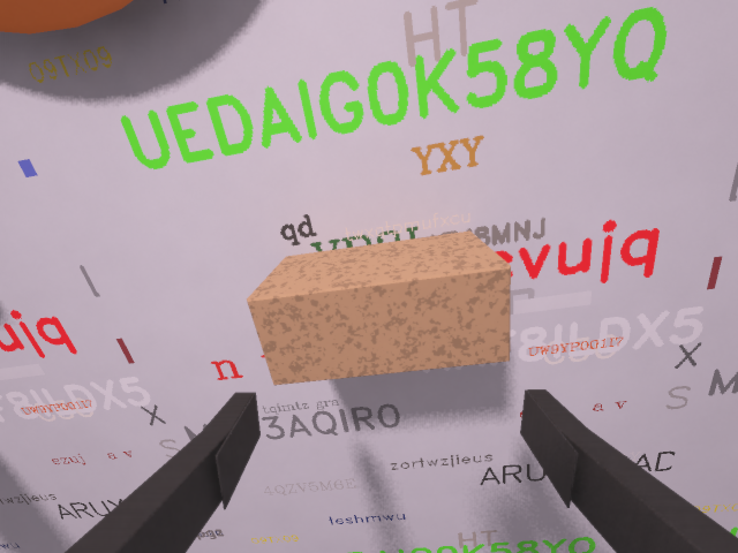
**Question:** Report the point-to-point distance between the box at (x=384, y=309) and pixel (x=571, y=400). In m, please.
**Answer:** 0.169 metres

**Question:** Report the point-to-point distance between pixel (x=471, y=58) and pixel (x=138, y=475). In m, please.
**Answer:** 0.360 metres

**Question:** Report the point-to-point distance between pixel (x=498, y=32) and pixel (x=19, y=17). In m, please.
**Answer:** 0.199 metres

**Question:** Report the point-to-point distance between pixel (x=96, y=492) and pixel (x=99, y=145). In m, please.
**Answer:** 0.277 metres

**Question:** Which is closer to the camera if you compare pixel (x=138, y=475) and the box at (x=384, y=309)?
**Answer:** The box at (x=384, y=309)

**Question:** what is distance of pixel (x=96, y=492) to the camera
In m, please.
**Answer:** 0.259 metres

**Question:** Give me the depth of pixel (x=498, y=32). In m, please.
**Answer:** 0.139 metres

**Question:** Estimate the distance from the camera to pixel (x=471, y=58). In m, please.
**Answer:** 0.143 metres

